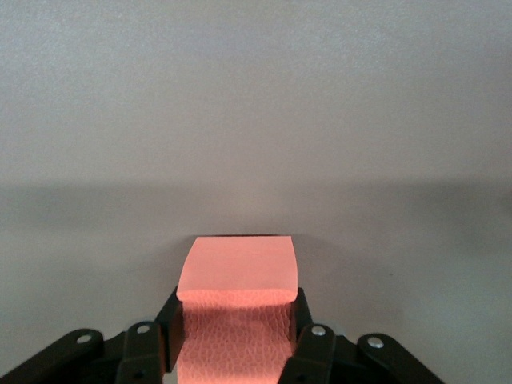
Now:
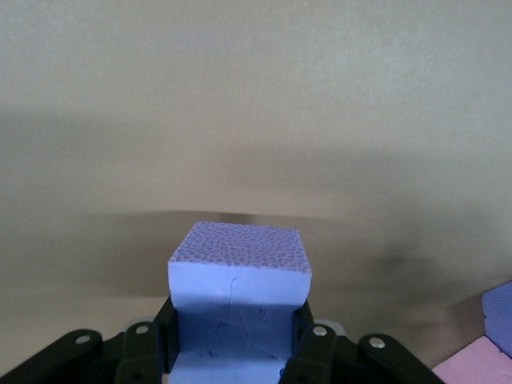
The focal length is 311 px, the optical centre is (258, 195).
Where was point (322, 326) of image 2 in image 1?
on the gripper
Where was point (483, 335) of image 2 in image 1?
out of view
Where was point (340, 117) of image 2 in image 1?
out of view
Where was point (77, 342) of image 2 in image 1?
on the gripper
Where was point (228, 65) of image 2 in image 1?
out of view
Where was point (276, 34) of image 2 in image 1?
out of view
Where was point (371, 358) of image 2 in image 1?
on the gripper
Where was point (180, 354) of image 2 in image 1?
moved
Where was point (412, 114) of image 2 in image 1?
out of view
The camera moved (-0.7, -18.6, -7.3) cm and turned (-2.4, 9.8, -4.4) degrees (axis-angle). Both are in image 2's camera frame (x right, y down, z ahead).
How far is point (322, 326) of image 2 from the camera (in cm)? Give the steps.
In image 1: it moves with the camera, so can't triangulate
Estimated depth ~ 11.7 cm
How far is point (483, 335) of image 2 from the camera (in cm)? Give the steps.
In image 1: out of view, so can't triangulate
Estimated depth ~ 30.6 cm
